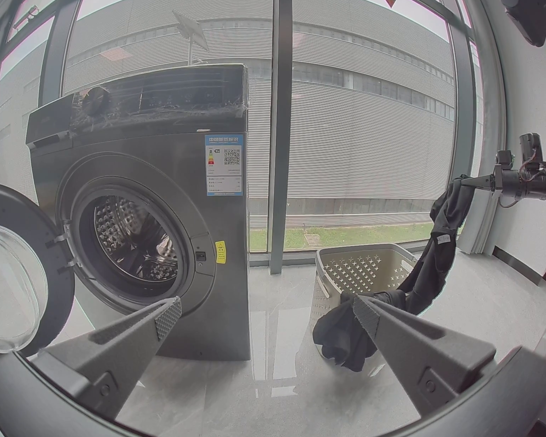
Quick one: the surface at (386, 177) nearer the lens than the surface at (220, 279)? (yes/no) No
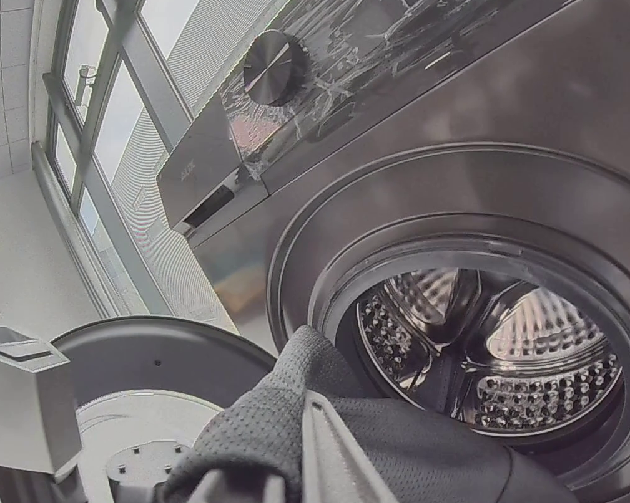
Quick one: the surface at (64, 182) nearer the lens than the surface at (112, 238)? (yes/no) No
